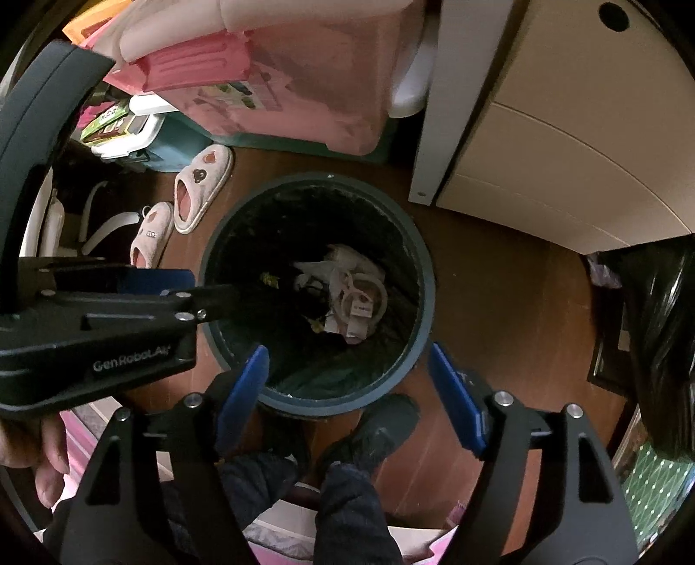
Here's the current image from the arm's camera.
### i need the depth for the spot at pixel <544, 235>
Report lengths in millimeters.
~443 mm

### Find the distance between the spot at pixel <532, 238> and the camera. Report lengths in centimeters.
~51.3 cm

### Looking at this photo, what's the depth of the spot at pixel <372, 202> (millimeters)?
~276 mm

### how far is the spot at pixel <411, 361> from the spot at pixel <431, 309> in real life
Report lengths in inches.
~2.2 in

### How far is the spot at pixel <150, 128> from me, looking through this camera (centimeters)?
~38.9 cm

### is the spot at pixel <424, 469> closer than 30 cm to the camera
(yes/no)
No

